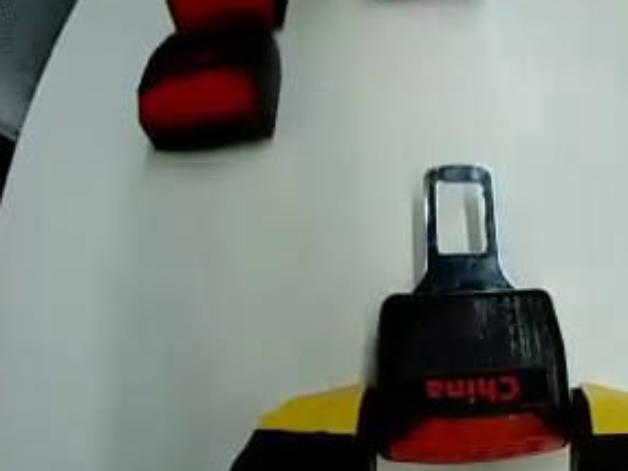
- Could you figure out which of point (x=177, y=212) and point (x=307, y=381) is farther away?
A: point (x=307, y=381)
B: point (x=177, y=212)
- B
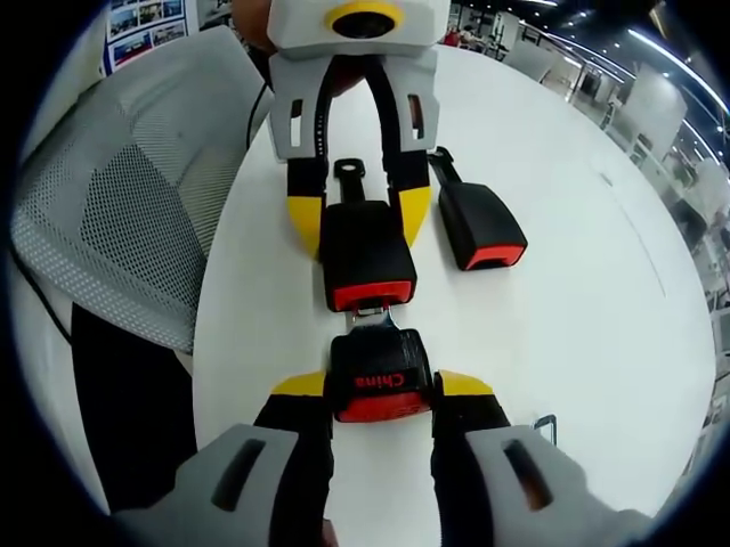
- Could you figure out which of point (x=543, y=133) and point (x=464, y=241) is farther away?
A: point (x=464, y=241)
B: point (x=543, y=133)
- B
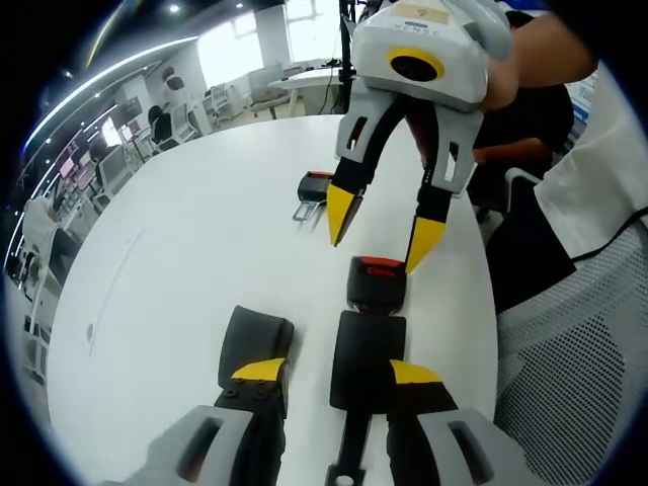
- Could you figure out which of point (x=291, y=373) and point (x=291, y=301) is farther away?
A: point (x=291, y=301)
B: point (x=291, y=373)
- A
